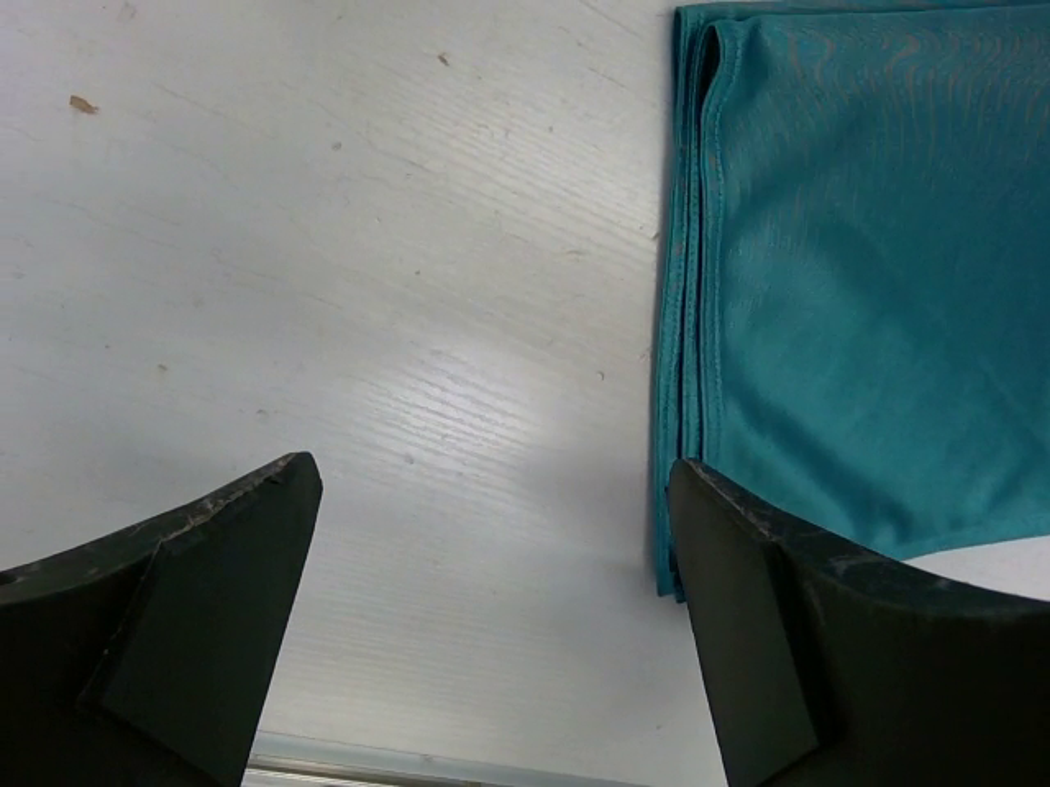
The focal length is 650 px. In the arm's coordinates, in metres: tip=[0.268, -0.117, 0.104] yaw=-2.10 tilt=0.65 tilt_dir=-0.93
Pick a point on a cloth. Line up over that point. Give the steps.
Cloth: pixel (850, 361)
Where the gripper would land: (428, 377)
Error right in the picture: about 0.180 m
Error up in the picture: about -0.004 m
Picture right, in the arm's axes = (cos(yaw), sin(yaw)) = (cos(-2.10), sin(-2.10)) = (-0.505, -0.863)
Picture up, in the arm's axes = (-sin(yaw), cos(yaw)) = (0.863, -0.505)
Move = error right * picture right + error up * picture up = 0.180 * (-0.505, -0.863) + (-0.004) * (0.863, -0.505) = (-0.094, -0.153) m
Goal = tip + move = (0.268, -0.117) + (-0.094, -0.153) = (0.174, -0.270) m
Length of the move = sqrt((-0.094)^2 + (-0.153)^2) = 0.180 m
Lined up before the move (within 0.02 m)? 0.180 >= 0.02, so no
